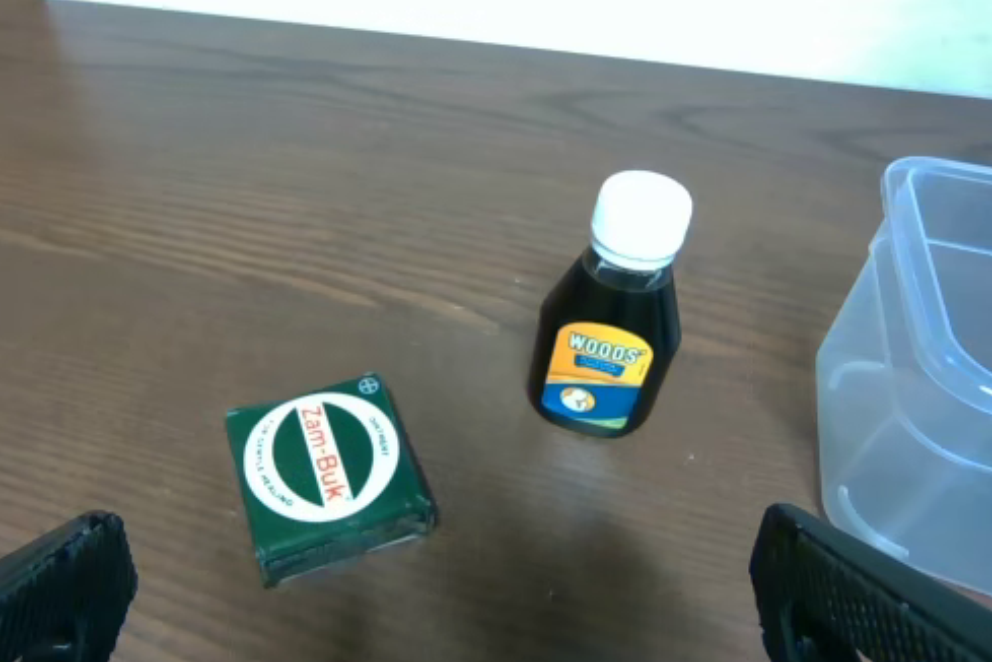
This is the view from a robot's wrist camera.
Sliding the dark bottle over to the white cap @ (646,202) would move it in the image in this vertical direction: up.
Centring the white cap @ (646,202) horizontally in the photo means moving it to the left.
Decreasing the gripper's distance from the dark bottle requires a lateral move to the right.
